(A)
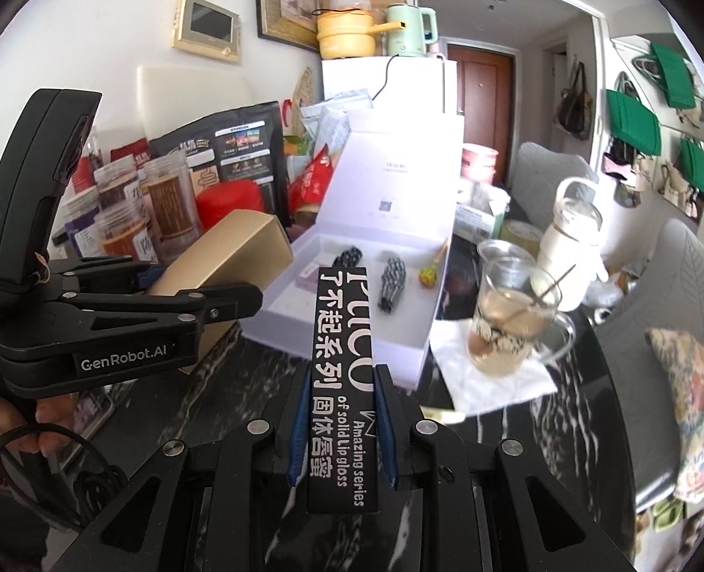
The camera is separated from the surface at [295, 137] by 26in.
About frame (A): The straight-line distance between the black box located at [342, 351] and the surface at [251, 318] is 9in.
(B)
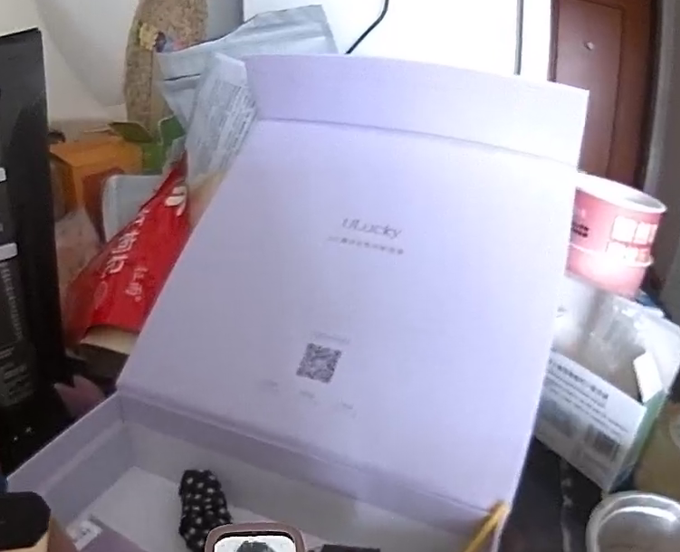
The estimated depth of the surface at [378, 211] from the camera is 13in.
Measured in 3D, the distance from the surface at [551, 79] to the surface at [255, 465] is 149in.
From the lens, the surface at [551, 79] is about 135in away.
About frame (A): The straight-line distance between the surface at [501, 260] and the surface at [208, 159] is 18in.
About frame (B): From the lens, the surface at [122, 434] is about 12in away.
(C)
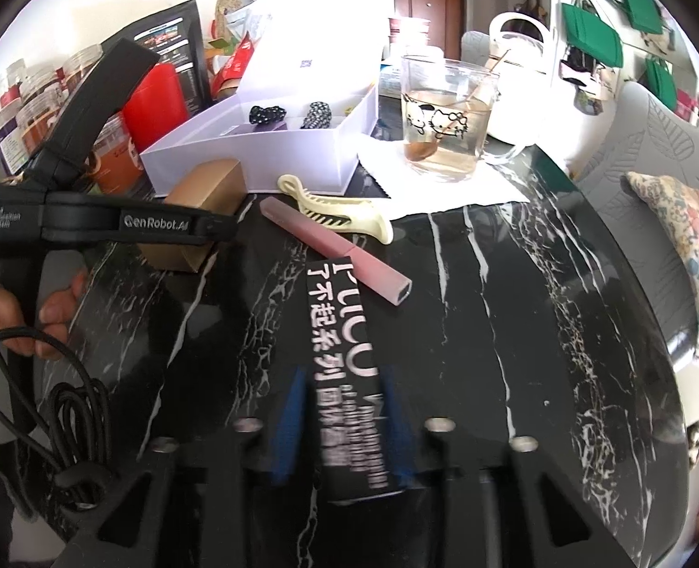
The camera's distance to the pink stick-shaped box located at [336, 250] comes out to 7in.
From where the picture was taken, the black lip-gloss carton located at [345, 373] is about 5in away.
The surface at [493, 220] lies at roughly 8in from the camera.
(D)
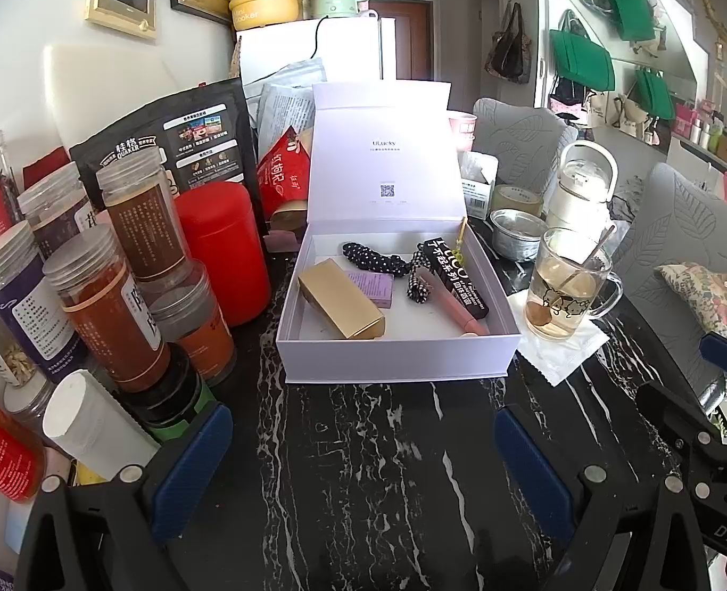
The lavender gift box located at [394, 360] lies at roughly 11in from the camera.
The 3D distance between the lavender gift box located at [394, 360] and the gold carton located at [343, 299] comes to 3in.
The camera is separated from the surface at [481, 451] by 10in.
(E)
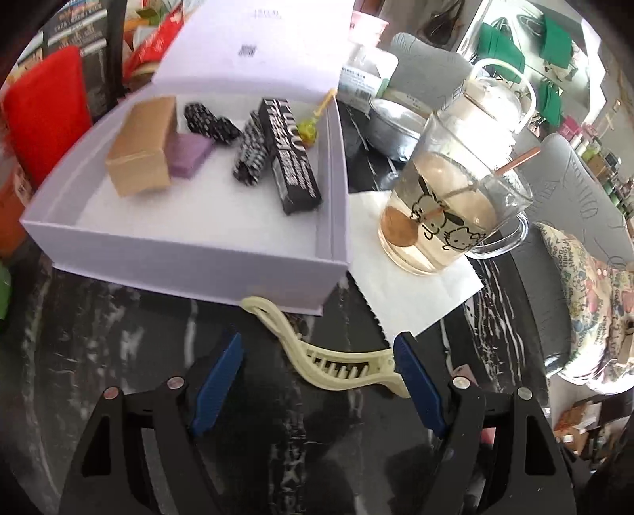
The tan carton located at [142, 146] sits 5in from the camera.
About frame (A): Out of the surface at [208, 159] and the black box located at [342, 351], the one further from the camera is the surface at [208, 159].
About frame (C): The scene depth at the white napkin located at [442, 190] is 9in.
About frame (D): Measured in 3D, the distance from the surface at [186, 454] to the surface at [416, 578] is 8in.
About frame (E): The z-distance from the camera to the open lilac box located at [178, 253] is 4in.
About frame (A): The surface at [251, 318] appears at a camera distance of 12in.
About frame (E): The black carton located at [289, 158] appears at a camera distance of 7in.
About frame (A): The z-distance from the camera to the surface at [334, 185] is 19in.
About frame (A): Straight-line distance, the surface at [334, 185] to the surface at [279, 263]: 14in.
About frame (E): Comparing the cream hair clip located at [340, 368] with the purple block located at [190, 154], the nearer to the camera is the cream hair clip.
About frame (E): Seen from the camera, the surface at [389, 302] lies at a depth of 7in.
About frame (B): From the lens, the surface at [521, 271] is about 12in away.
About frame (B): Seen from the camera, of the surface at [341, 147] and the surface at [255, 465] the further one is the surface at [341, 147].
